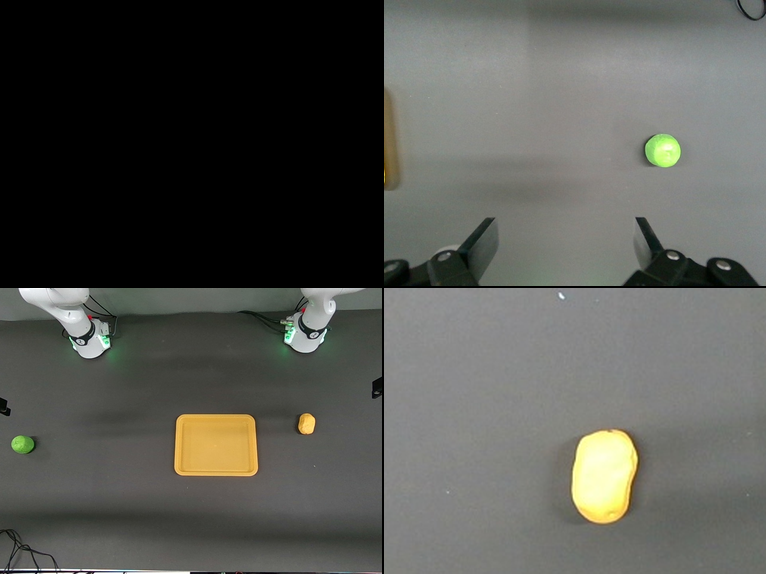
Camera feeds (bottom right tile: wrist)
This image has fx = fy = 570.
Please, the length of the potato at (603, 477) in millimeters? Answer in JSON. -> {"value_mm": 92}
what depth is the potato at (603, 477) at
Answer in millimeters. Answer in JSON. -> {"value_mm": 536}
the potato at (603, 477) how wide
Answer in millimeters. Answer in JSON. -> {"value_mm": 60}
